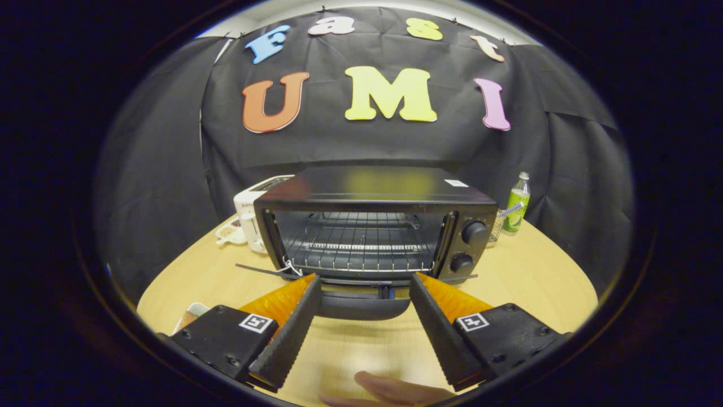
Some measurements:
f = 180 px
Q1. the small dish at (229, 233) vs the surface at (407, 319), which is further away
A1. the small dish at (229, 233)

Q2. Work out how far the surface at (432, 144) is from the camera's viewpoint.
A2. 0.629 metres

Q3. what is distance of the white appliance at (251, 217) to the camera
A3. 0.318 metres

